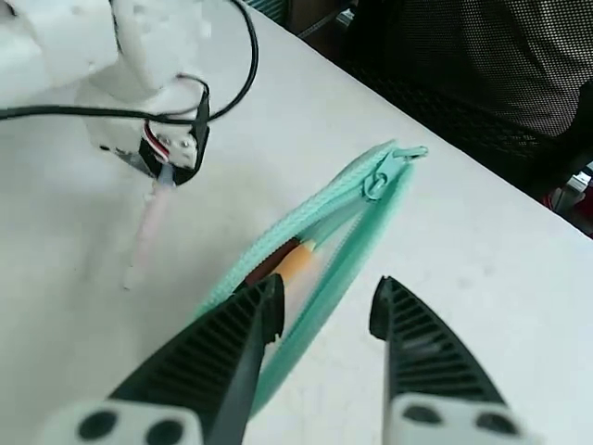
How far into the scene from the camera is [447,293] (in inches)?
14.60

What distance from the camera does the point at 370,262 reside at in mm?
365

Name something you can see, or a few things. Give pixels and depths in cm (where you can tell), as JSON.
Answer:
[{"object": "green pouch", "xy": [357, 209]}, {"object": "table", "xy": [482, 260], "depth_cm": 39.7}, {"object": "pencil", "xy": [294, 261]}]

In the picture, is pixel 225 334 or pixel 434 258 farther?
pixel 434 258

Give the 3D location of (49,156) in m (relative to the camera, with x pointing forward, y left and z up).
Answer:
(0.336, 0.204, 0.053)

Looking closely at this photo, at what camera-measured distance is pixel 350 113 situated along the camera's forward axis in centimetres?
44.0

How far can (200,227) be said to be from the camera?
0.340 metres

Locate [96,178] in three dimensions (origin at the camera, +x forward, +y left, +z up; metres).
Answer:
(0.338, 0.167, 0.036)

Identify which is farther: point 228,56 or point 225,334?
point 228,56

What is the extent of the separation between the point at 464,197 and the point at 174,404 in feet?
1.304

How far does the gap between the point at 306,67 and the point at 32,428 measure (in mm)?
395

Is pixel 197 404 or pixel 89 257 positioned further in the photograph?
pixel 89 257

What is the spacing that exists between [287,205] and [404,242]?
113 millimetres

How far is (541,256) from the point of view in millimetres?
418

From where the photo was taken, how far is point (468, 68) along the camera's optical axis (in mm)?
536

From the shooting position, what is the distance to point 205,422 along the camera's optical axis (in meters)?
0.079

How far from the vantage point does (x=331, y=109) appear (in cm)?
43.6

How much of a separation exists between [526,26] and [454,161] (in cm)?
17.7
